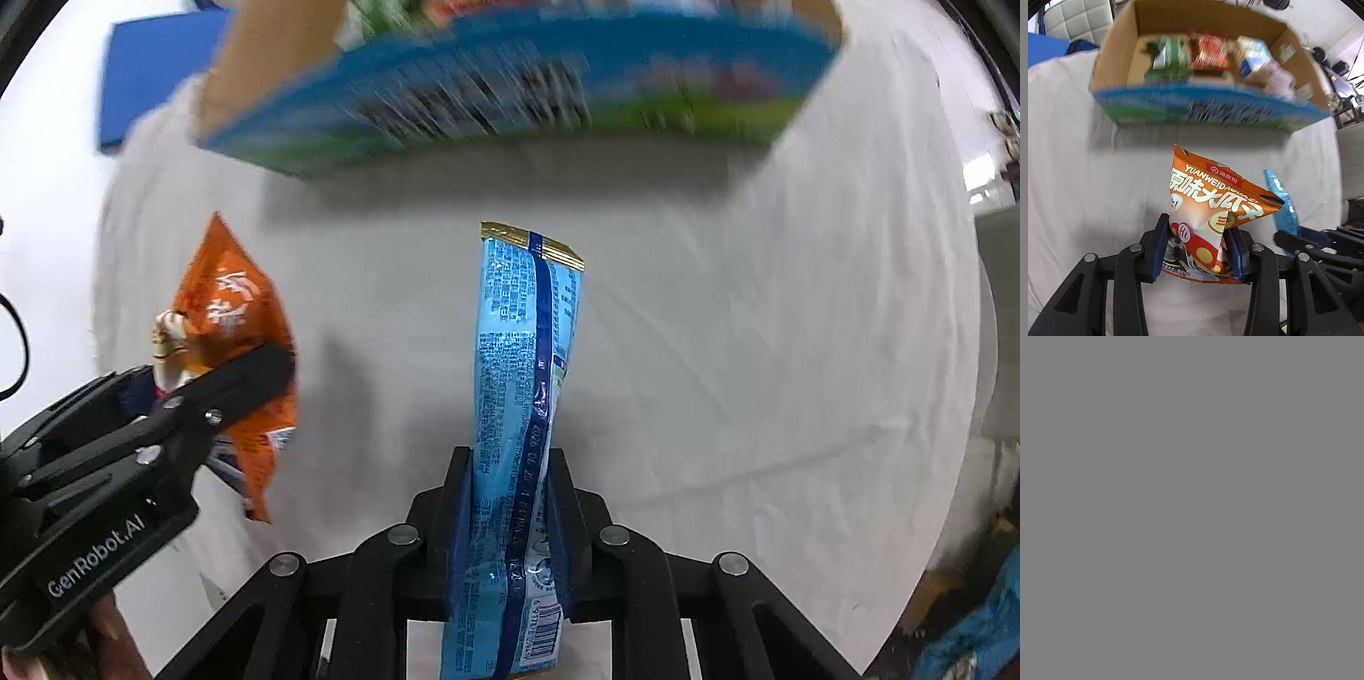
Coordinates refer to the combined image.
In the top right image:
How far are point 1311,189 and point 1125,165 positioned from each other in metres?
0.405

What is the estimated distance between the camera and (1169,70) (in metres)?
0.240

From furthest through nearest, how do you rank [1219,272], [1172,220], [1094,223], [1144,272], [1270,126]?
[1270,126] > [1094,223] > [1172,220] > [1219,272] > [1144,272]

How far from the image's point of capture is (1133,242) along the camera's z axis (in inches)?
9.09

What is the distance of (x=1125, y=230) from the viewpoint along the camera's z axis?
232 mm

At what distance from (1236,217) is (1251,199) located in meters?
0.014

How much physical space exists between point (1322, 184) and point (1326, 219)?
9.9cm

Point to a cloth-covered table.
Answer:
(1052,181)

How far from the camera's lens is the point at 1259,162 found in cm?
29.1

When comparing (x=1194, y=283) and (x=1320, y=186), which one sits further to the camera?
(x=1320, y=186)

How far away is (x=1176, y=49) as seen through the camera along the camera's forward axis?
0.773 feet

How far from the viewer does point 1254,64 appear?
25.0 centimetres

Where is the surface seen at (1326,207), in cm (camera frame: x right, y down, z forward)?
(35.0, 9.9, 31.1)

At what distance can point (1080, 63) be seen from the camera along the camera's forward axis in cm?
24.8

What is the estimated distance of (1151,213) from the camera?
0.802ft

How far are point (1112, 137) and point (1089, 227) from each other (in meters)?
0.164

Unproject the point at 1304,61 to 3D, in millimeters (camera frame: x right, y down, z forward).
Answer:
(232, -233, 222)

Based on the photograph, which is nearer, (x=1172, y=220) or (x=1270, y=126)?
(x=1172, y=220)
